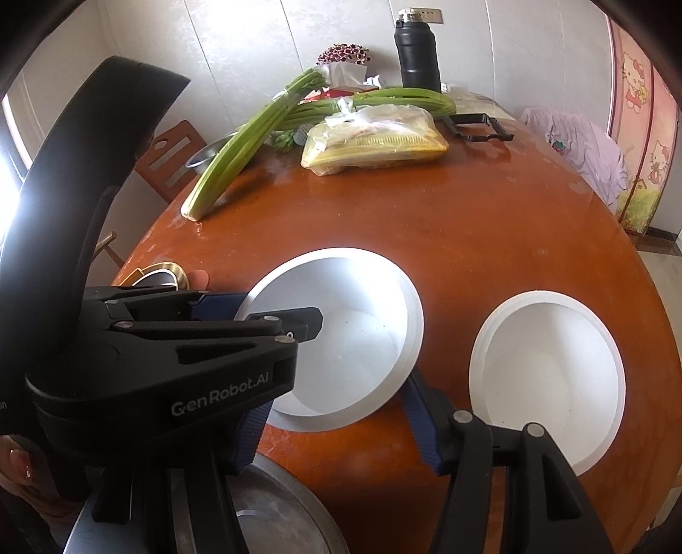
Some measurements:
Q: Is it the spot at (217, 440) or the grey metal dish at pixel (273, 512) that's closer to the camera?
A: Closer: the spot at (217, 440)
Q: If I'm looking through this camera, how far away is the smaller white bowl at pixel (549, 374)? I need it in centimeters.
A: Maybe 13.4 cm.
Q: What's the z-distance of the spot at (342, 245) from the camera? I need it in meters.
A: That's 0.262 m.
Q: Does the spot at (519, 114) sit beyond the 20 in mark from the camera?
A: yes
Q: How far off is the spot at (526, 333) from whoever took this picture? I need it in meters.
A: That's 0.133 m.
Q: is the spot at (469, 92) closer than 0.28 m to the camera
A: no
